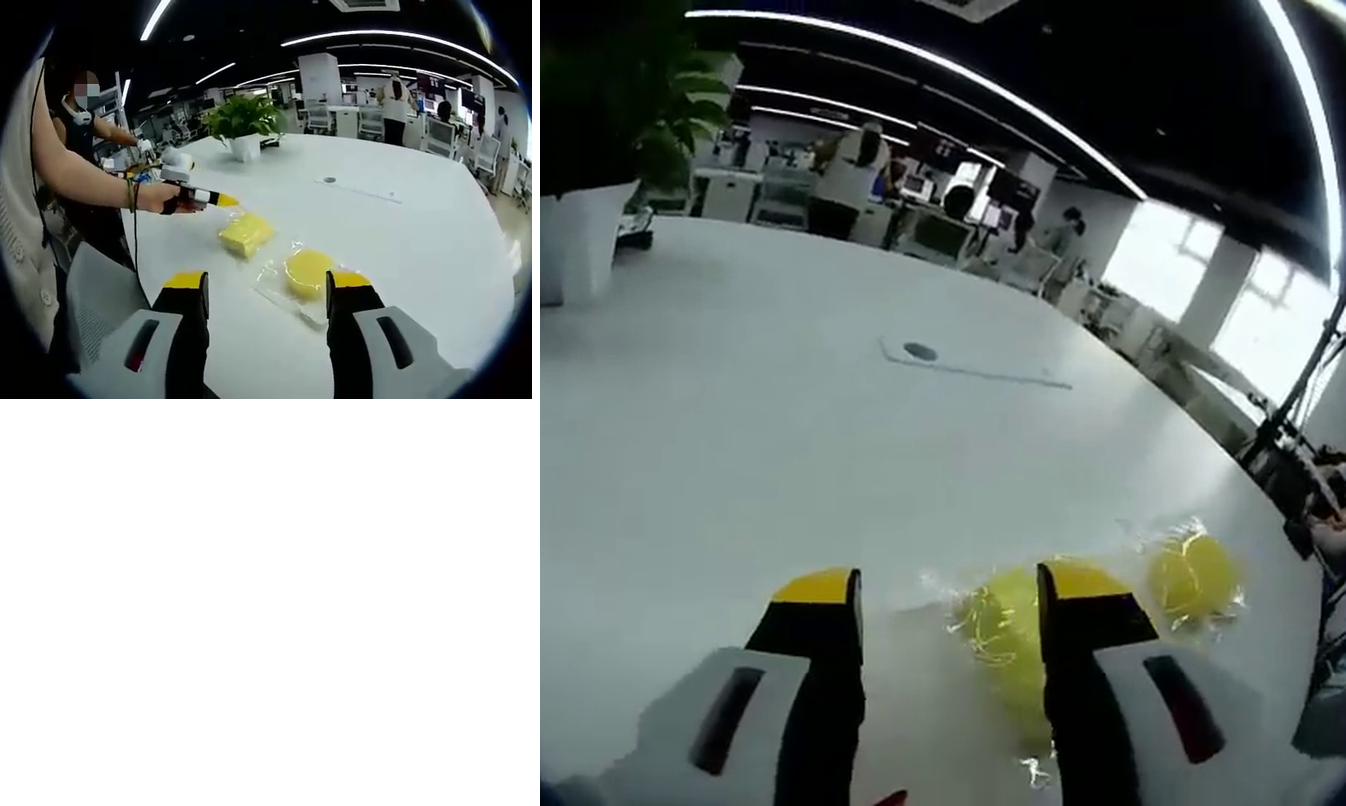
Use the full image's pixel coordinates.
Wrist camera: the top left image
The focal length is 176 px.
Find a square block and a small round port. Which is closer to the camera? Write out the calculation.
Square block: pixel (246, 233), depth ≈ 34.6 cm
Small round port: pixel (330, 179), depth ≈ 56.2 cm
Compare the depths: 34.6 < 56.2
Closer: square block
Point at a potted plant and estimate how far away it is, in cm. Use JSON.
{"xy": [241, 121], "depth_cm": 70.5}
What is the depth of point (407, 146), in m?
2.056
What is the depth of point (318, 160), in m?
0.725
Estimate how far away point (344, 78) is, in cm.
457.5
